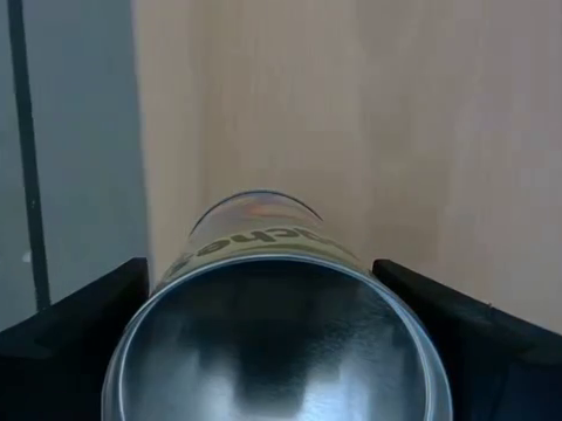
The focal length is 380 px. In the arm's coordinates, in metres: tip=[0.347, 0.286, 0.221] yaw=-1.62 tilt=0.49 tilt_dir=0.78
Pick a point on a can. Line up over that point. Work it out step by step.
Can: at (271, 337)
Going straight down, the gripper lands at: (268, 279)
Offset right in the picture ≈ 0.009 m
Offset up in the picture ≈ -0.007 m
Picture right, in the arm's axes = (cos(yaw), sin(yaw)) = (cos(-1.62), sin(-1.62)) = (-0.049, -0.999)
Picture up, in the arm's axes = (-sin(yaw), cos(yaw)) = (0.999, -0.049)
Move = offset right * picture right + offset up * picture up = 0.009 * (-0.049, -0.999) + (-0.007) * (0.999, -0.049) = (-0.007, -0.009) m
Target = tip + move = (0.347, 0.286) + (-0.007, -0.009) = (0.340, 0.277) m
Length of the move = sqrt((-0.007)^2 + (-0.009)^2) = 0.011 m
Lined up already (within 0.02 m)? 0.011 < 0.02, so yes
